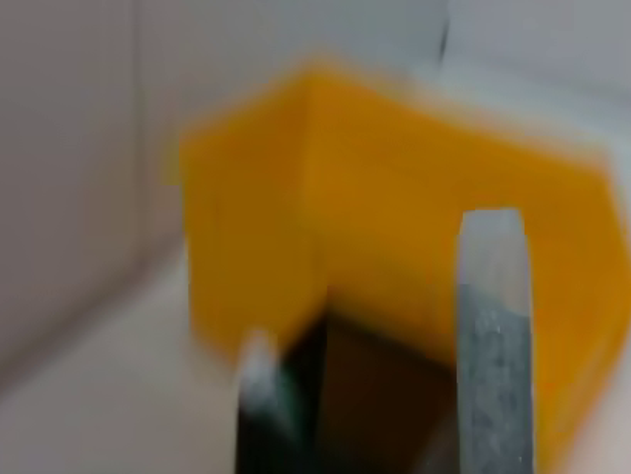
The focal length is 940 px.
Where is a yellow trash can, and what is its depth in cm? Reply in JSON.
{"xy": [330, 190], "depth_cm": 59.1}
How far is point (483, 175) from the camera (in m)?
0.526
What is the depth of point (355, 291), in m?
0.445
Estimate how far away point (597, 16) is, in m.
0.788
